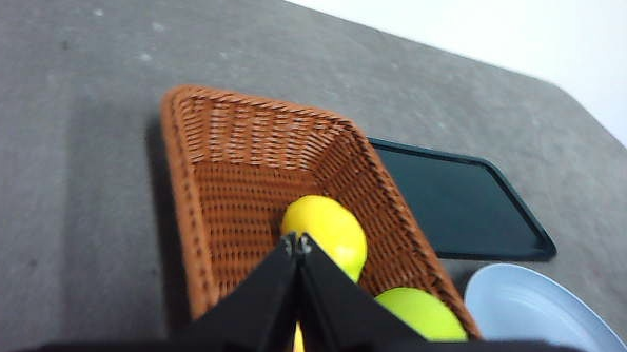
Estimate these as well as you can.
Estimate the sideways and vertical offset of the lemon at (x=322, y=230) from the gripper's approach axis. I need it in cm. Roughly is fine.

Right by 2 centimeters, then down by 10 centimeters.

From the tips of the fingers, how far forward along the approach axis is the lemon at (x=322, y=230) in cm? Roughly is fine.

About 18 centimeters.

